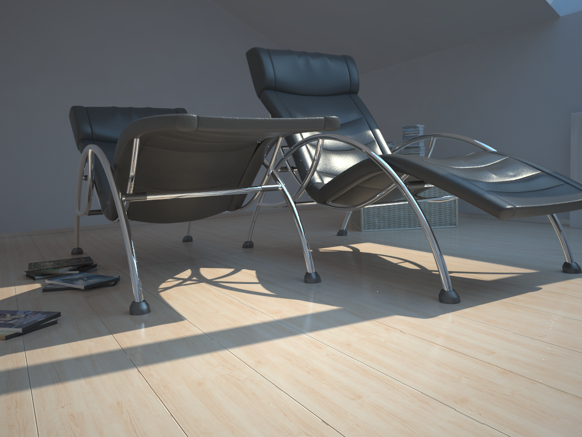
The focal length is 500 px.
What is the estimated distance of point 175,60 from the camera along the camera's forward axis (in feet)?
16.9

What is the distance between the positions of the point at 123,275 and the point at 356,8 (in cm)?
320

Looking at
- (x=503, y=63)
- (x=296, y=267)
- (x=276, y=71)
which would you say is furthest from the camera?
(x=503, y=63)

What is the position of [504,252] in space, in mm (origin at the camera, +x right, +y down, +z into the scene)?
(1158, 187, 2736)

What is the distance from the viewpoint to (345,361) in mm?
1324

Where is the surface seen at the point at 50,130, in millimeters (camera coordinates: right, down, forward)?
(-2203, -809, 4613)

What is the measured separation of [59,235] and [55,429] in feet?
12.4

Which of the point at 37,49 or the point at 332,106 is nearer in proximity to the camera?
the point at 332,106

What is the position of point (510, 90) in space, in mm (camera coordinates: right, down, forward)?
(1751, -1017, 4018)

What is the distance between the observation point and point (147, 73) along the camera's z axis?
5014 mm

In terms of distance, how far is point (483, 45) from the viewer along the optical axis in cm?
420

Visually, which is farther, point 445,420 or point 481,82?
point 481,82

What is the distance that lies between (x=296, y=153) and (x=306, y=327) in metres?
1.36

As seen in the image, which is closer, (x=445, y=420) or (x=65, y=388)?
(x=445, y=420)

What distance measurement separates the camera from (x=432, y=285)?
2.08 meters

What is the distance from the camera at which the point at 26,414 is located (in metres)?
1.10

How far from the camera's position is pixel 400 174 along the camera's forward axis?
2.30m

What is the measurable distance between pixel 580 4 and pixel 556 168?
3.76ft

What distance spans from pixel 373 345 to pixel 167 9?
4.64 m

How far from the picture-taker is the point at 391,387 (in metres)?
1.16

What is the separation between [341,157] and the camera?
2.94 meters

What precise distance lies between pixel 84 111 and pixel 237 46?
2.76 meters

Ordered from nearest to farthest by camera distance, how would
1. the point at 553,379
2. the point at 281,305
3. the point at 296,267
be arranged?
the point at 553,379 < the point at 281,305 < the point at 296,267
